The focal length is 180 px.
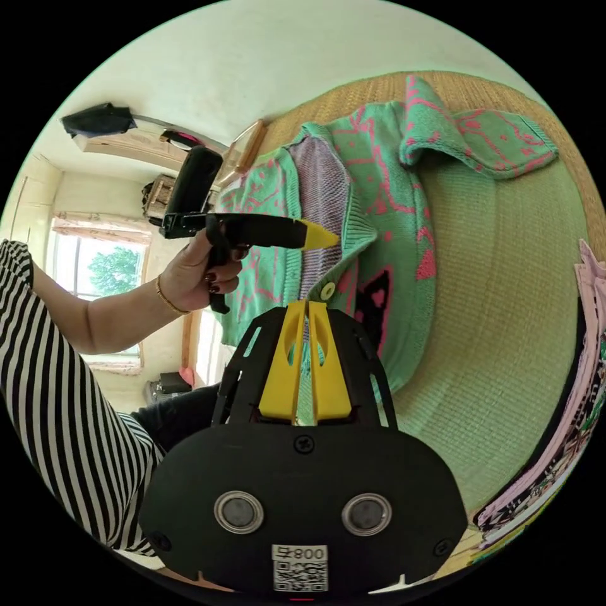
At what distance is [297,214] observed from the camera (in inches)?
16.97

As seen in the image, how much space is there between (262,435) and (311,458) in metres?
0.017

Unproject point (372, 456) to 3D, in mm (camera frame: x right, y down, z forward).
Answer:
(21, 46, 40)

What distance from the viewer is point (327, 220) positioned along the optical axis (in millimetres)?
337

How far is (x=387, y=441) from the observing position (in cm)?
4.4

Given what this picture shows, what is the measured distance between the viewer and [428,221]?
0.735 ft

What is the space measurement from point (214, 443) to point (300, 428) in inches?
1.12

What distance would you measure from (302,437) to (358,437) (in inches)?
0.70

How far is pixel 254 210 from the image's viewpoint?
1.854ft

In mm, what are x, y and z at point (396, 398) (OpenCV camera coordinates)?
(151, 152, 251)

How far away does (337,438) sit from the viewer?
0.046 metres

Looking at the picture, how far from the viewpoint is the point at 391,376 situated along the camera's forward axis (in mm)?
259

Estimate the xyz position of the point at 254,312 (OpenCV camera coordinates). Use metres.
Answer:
(-0.157, 0.016, 0.524)

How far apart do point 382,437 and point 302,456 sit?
2.7 cm

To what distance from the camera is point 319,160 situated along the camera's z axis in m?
0.361

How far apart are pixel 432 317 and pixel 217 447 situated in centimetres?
29.0

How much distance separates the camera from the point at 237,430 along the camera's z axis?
0.047 metres

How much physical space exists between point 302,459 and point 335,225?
35.5 cm
